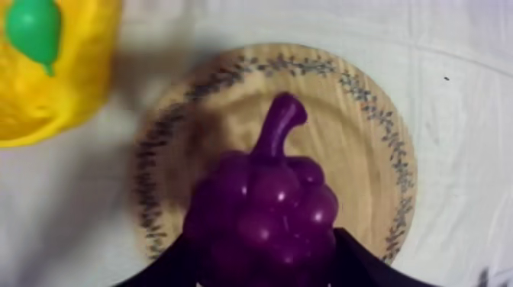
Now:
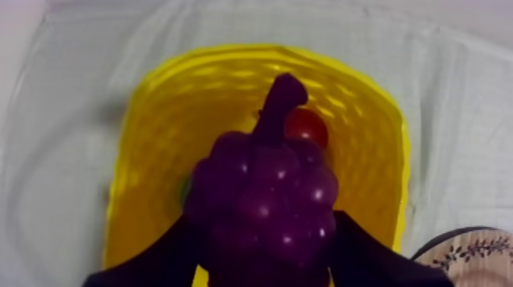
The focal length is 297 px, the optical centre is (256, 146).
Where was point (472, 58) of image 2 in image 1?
out of view
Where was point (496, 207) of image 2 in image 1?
[318, 40]
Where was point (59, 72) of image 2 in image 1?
out of view
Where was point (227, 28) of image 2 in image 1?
out of view
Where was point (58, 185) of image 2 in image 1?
out of view
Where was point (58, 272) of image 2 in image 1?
out of view
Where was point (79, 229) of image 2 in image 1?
out of view
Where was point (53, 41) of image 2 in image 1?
out of view
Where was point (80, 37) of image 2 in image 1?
out of view
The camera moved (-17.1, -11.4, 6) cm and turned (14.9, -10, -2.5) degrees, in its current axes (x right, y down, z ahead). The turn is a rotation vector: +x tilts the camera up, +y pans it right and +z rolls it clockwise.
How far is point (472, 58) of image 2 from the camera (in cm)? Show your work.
Match in image 1: out of view, so can't triangulate
Depth by eye ~ 31.7 cm
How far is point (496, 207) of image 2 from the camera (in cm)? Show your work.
Match in image 1: (318, 40)
Lens distortion: too large to triangulate
Depth by eye ~ 28.1 cm
